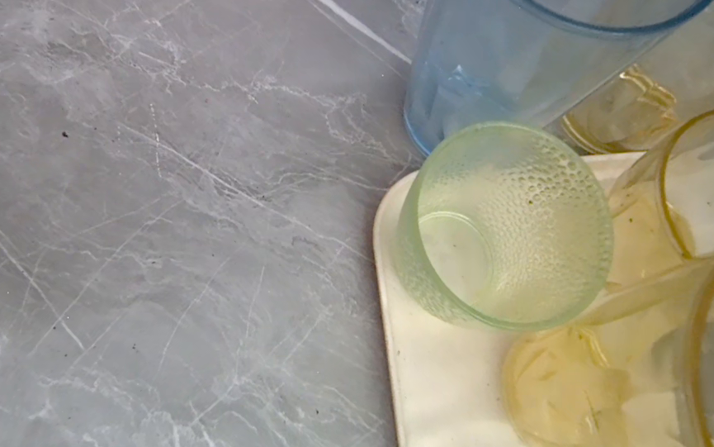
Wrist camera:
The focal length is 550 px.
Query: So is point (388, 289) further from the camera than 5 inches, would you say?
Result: yes
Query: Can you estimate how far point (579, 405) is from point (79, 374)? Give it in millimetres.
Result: Just about 210 millimetres.
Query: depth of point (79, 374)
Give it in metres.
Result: Approximately 0.253 metres.
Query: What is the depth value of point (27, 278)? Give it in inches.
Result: That's 10.2 inches.
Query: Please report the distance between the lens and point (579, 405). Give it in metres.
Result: About 0.199 metres from the camera.
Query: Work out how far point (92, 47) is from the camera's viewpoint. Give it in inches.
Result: Somewhere near 11.5 inches.
